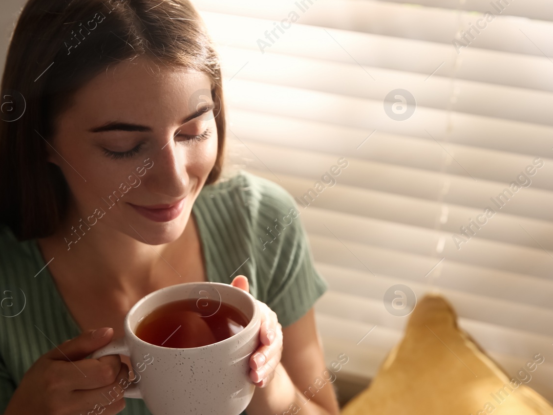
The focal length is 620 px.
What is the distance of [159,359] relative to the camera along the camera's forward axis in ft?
1.90

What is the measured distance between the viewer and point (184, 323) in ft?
2.14

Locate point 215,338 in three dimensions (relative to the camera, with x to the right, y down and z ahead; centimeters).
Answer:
(-6, 13, 64)

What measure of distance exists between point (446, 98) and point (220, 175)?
455mm

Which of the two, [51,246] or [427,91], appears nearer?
[51,246]

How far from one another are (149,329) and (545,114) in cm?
80

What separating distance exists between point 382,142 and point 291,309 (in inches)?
16.3

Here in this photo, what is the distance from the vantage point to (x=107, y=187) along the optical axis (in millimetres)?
741

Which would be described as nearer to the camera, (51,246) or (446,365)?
(51,246)

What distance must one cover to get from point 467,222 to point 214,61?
0.64 meters

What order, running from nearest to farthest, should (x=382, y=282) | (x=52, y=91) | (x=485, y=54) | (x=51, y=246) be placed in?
1. (x=52, y=91)
2. (x=51, y=246)
3. (x=485, y=54)
4. (x=382, y=282)

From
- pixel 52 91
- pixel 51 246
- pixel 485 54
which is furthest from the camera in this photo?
pixel 485 54

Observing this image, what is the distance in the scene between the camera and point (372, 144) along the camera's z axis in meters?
1.19

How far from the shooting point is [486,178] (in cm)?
115

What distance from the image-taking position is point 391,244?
125 centimetres

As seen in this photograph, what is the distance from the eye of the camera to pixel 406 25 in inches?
43.0

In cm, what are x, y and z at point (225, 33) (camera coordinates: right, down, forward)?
(-10, -34, 120)

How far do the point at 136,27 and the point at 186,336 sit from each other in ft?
1.16

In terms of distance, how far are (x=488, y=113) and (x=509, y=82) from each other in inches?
2.5

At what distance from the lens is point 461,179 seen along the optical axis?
1.17 m

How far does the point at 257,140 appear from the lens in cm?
127

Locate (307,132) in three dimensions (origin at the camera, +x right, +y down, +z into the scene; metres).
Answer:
(0.06, -0.15, 1.23)
